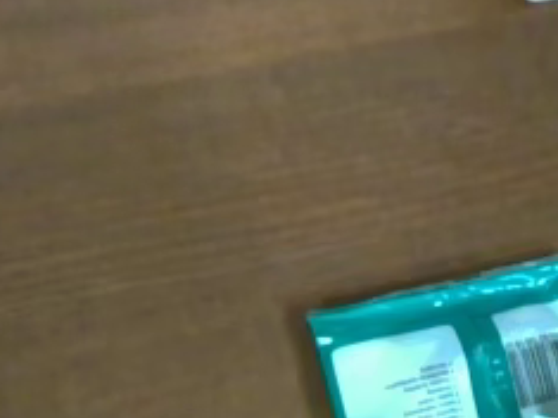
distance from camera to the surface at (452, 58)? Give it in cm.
Roughly 41.6 centimetres
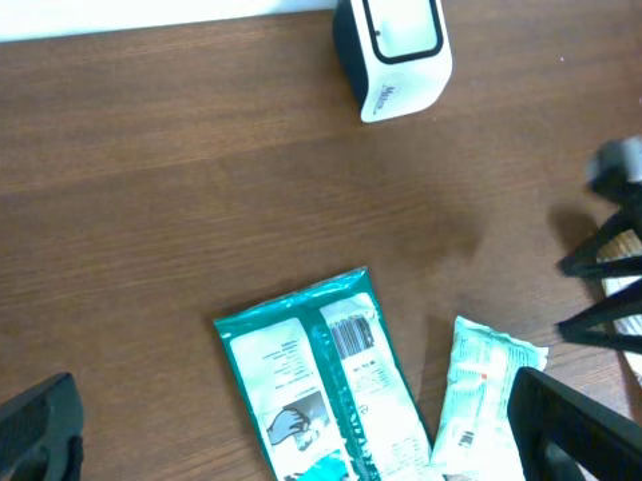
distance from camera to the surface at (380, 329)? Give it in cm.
Roughly 38.1 centimetres
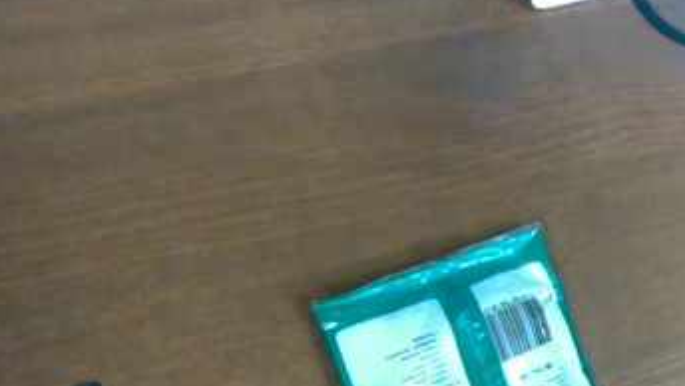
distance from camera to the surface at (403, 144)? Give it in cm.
Roughly 40.0 centimetres
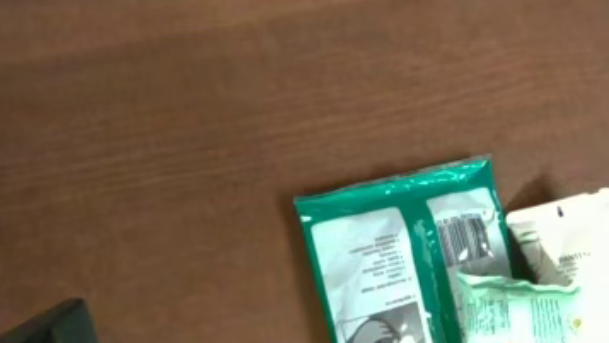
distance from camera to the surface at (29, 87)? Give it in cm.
Roughly 38.4 centimetres
